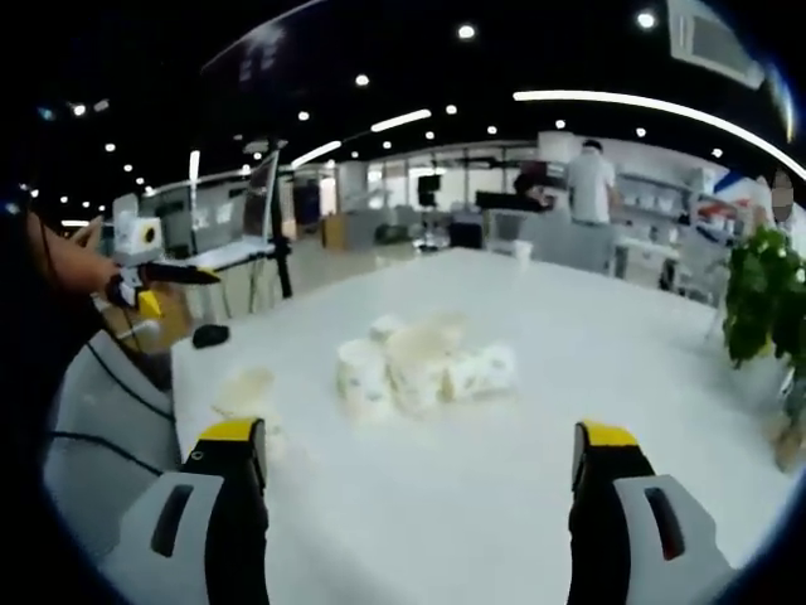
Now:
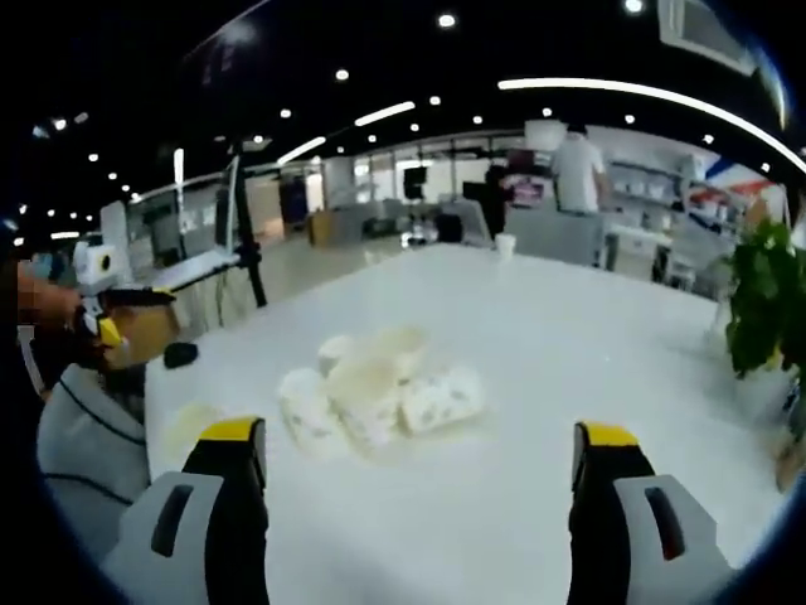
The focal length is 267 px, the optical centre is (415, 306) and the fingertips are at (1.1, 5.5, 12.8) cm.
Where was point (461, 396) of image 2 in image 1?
[501, 365]
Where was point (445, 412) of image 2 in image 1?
[485, 380]
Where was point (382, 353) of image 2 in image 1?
[432, 326]
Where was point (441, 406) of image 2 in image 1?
[482, 374]
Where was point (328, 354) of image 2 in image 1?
[378, 329]
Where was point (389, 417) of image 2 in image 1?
[438, 382]
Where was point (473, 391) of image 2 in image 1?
[510, 364]
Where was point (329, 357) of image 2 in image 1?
[379, 331]
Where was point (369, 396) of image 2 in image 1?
[422, 362]
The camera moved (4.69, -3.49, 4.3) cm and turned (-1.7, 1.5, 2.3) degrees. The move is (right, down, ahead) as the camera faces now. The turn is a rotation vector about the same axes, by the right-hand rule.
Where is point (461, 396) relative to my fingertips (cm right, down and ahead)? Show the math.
Same point in image 1: (501, 365)
Lens distortion: small
Without the rotation = (501, 365) rotated by (1.7, -1.5, -2.3) degrees = (495, 353)
Disparity in y = 353 - 396 = -43 px
Pixels from centre = 353 - 306 = 47 px
Depth = (focal length × move down - pixels from centre × move ahead) / disparity = (267 × (-3.49) - 47 × 4.3) / (-43) = (-931.83 - 202.1) / (-43) = -1133.93 / (-43) = 26.4 cm
Right of the camera ≈ 4.7 cm
Down from the camera ≈ 9.3 cm
From the fingertips = (right, down, depth) - fingertips = (4.7, 9.3, 26.4) - (1.1, 5.5, 12.8) = (3.6, 3.8, 13.6) cm
Would closing now pinch that exact spot? no
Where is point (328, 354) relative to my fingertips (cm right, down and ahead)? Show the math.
Same point in image 1: (378, 329)
Lens distortion: too large to triangulate
Estimated depth ≈ 28.5 cm
Right of the camera ≈ -9.8 cm
Down from the camera ≈ 5.4 cm
From the fingertips = (right, down, depth) - fingertips = (-9.8, 5.4, 28.5) - (1.1, 5.5, 12.8) = (-10.9, -0.1, 15.7) cm
Would closing now pinch that exact spot? no
